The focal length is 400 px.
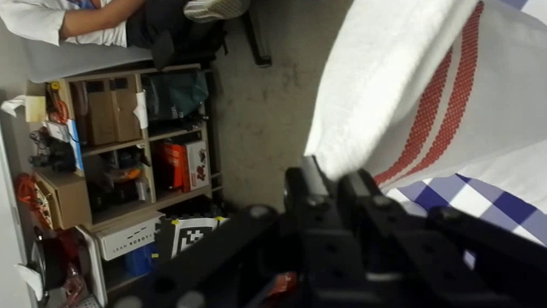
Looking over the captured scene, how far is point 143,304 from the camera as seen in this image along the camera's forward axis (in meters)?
0.08

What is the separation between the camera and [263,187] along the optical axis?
2.18 meters

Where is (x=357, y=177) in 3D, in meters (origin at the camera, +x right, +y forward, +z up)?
(0.032, 0.152, -0.009)

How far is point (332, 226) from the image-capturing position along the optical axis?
11.6 centimetres

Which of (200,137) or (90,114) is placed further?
(200,137)

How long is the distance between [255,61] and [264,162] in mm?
549

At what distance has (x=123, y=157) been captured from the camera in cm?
210.8

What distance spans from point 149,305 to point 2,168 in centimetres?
226.8

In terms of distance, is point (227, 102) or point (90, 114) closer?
point (90, 114)

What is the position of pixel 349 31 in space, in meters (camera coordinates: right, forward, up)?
(0.030, 0.159, 0.049)

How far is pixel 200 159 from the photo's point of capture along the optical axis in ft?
7.57

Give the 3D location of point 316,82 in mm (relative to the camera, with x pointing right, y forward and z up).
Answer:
(188, 1747, 317)

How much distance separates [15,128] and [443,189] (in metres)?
2.04

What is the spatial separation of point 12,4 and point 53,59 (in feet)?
0.81

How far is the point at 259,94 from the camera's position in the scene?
2038mm

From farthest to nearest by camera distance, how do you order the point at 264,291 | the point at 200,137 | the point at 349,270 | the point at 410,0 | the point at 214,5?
the point at 200,137 > the point at 214,5 > the point at 410,0 > the point at 264,291 > the point at 349,270

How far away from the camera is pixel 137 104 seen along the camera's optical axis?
6.594 feet

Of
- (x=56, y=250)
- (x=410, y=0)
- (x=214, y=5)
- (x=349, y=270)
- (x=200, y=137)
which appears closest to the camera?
(x=349, y=270)

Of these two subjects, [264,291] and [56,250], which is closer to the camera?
[264,291]

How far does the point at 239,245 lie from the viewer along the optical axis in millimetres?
104

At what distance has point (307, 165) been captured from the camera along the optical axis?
0.533 ft

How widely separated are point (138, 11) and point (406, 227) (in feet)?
5.19
